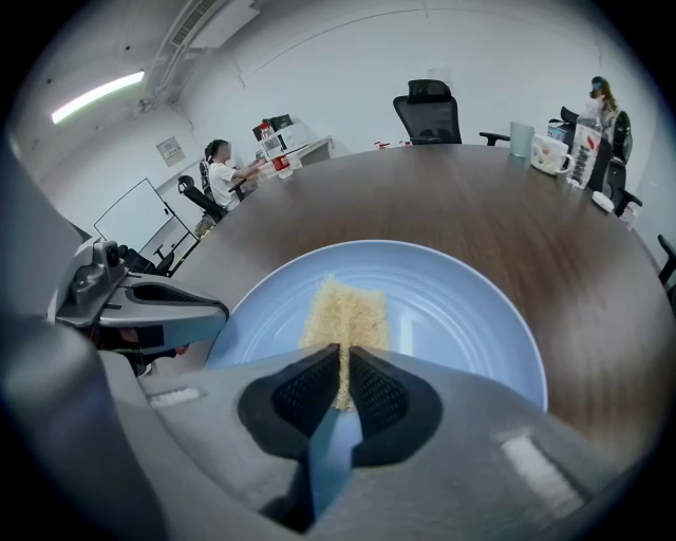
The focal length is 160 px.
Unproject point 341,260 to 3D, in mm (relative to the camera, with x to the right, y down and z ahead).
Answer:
(2, -4, 163)

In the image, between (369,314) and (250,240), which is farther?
(250,240)

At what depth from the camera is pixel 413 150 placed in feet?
1.44

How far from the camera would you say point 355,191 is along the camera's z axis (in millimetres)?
320

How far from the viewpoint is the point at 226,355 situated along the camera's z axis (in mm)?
123

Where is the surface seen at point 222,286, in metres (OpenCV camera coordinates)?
(-0.202, 0.040, 0.239)

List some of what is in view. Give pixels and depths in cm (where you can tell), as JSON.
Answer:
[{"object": "bottle", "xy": [583, 152]}, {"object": "sponge", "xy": [345, 312], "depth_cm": 12.7}, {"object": "plate", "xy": [453, 308], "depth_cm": 10.7}]

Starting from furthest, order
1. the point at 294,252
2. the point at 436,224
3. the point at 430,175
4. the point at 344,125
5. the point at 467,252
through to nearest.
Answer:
1. the point at 344,125
2. the point at 430,175
3. the point at 294,252
4. the point at 436,224
5. the point at 467,252

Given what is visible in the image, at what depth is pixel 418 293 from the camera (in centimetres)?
12.7

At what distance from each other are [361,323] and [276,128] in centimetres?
249.9

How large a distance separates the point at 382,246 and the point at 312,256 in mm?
72

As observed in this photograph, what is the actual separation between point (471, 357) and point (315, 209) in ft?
1.06

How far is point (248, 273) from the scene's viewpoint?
24.1 centimetres

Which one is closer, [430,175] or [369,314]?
[369,314]

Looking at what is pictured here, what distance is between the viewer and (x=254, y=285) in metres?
0.22

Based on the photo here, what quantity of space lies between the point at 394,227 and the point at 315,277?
127mm

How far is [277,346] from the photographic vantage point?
0.446 feet

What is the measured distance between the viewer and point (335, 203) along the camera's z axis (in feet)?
1.01
